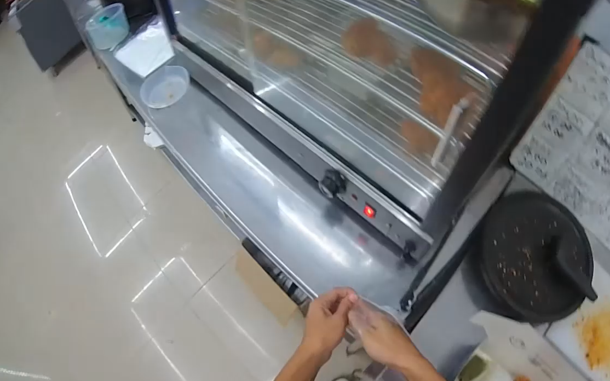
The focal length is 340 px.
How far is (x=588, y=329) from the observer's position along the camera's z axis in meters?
0.50

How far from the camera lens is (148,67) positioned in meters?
1.02

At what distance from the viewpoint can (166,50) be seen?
1074 mm

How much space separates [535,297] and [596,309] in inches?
8.31

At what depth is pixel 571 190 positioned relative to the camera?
0.62 metres

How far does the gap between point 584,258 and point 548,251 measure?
100mm

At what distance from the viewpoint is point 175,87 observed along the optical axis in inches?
36.76

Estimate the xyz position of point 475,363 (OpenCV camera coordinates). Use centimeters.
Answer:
(29.9, 31.6, 49.4)

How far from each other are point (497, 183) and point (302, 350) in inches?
24.06

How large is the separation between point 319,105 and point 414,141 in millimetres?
200

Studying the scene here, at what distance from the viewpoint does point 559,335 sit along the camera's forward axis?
0.51 metres

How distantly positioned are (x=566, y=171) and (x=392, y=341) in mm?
596

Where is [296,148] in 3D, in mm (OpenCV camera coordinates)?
(-18, -87, 703)

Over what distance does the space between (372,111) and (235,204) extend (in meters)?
0.64

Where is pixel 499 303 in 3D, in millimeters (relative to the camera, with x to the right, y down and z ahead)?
(367, 217, 540)

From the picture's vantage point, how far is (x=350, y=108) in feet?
2.03

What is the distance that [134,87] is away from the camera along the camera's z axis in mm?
1009

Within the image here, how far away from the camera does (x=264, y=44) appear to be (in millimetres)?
685
